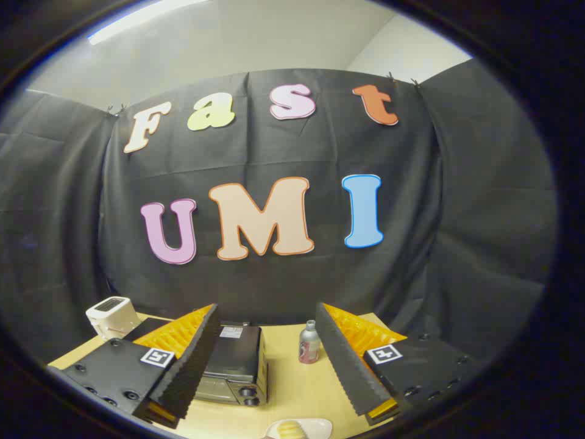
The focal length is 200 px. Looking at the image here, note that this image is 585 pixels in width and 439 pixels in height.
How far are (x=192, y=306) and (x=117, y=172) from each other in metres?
0.86

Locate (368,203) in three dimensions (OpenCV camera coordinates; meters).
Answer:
(0.282, -0.069, 0.696)

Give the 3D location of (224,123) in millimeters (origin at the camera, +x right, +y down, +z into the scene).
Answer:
(-267, -460, 701)

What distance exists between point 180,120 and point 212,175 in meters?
0.39

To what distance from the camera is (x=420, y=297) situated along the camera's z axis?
74.5 centimetres

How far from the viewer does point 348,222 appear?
0.70 meters

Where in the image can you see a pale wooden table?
(291, 384)

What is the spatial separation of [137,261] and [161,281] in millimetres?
172

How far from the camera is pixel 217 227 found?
0.70 m

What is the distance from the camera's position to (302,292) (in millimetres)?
713

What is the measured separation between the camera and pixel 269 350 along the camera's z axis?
0.54 metres

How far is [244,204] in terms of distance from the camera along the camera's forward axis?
68.5 centimetres

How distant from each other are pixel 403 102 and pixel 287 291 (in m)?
1.12

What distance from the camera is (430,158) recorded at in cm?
70.1

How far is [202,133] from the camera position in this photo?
700 mm
